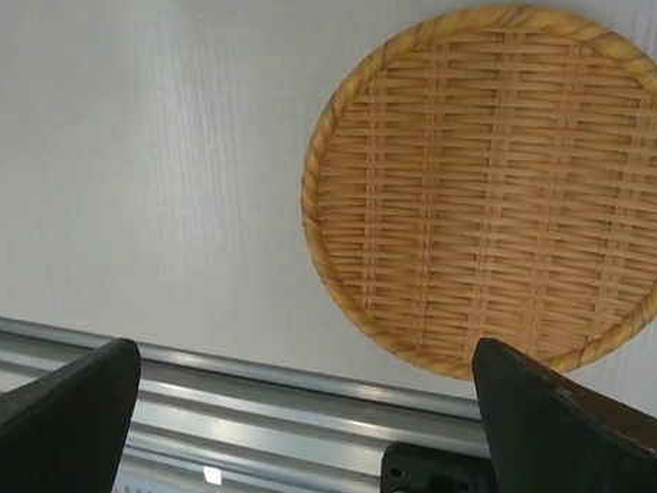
Camera distance of the spot at (77,245)? No need to be exact.
Answer:
367 mm
Camera distance of the spot at (38,395)? No need to be exact.
Answer:
98 mm
Camera distance of the spot at (499,121)? No need to be exact.
Answer:
255 mm
Camera distance of the spot at (548,224)? No need to be exact.
Answer:
264 mm
Camera distance of the spot at (2,309)? No need to be exact.
Answer:
409 mm
Camera distance of the spot at (176,267)? No need to be exact.
Answer:
349 mm
Depth estimate for the spot at (627,206), please. No need to be exact.
Answer:
248 mm
How far apart are the spot at (499,121) and the spot at (548,224) in real space, point to point? No need to be exact.
Answer:
53 mm
